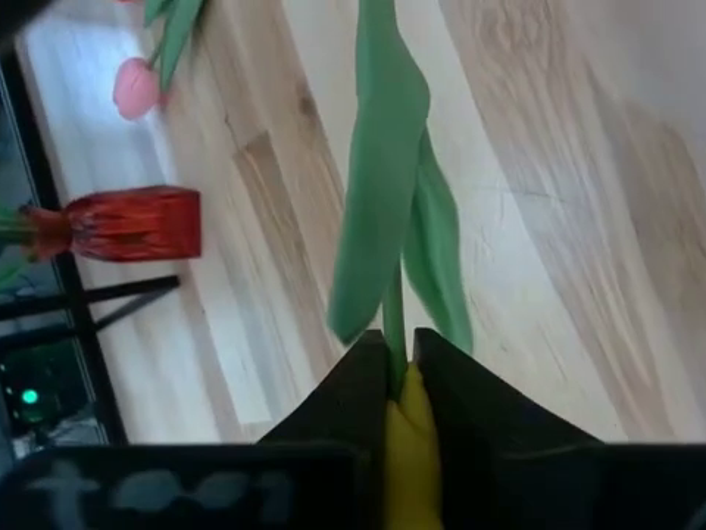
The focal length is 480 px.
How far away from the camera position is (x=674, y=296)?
172mm

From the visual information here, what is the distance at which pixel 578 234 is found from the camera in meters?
0.19

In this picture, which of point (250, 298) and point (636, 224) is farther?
point (250, 298)

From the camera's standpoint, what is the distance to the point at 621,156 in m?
0.18

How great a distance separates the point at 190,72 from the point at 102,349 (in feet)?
1.13

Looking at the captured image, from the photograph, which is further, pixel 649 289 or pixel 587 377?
pixel 587 377

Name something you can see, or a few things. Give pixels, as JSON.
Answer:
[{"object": "green-leaved stem", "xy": [387, 234]}]

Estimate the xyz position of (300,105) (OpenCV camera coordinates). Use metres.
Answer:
(-0.030, -0.092, 0.277)

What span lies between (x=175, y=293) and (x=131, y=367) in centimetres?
14.1

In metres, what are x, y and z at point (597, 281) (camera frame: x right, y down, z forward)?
(0.098, 0.007, 0.189)

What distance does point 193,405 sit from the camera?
42.3cm

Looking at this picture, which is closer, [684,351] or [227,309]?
[684,351]

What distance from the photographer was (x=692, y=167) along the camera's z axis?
163 millimetres

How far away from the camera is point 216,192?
1.132 feet

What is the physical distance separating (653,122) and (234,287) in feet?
0.90

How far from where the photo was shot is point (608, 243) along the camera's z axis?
0.18 m

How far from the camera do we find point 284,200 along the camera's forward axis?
30.0cm

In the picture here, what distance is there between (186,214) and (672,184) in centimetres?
29.8
